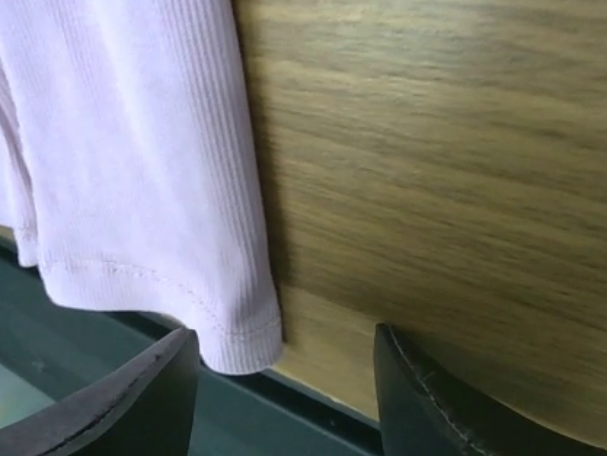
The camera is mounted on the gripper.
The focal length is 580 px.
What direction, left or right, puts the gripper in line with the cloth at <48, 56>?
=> It's left for the cloth at <48, 56>.
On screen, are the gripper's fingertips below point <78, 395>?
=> No.
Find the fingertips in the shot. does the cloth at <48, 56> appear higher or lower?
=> In the shot, the cloth at <48, 56> appears higher than the fingertips.
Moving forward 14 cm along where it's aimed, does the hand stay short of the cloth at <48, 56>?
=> no
